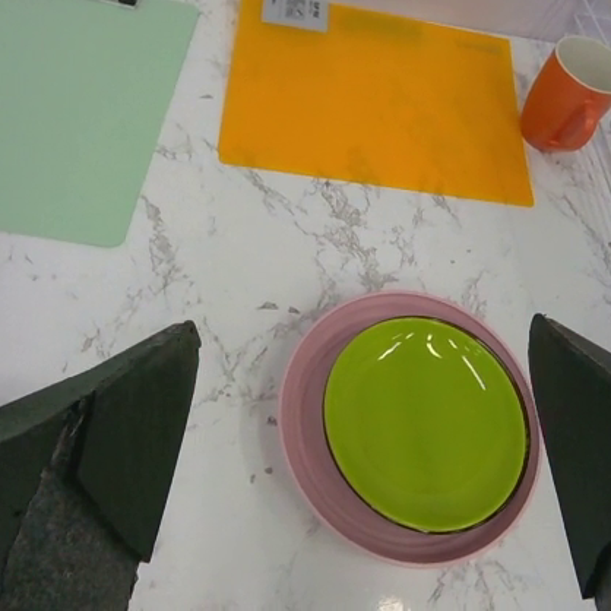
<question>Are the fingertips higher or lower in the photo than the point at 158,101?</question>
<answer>lower</answer>
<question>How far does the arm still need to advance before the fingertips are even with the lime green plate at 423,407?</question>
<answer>roughly 10.7 cm</answer>
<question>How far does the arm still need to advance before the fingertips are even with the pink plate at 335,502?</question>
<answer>roughly 3.5 cm</answer>
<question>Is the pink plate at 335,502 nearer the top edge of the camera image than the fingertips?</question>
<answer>no</answer>
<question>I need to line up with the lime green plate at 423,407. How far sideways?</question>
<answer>right by 4.3 cm</answer>
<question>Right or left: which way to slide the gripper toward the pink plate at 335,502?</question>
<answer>left</answer>
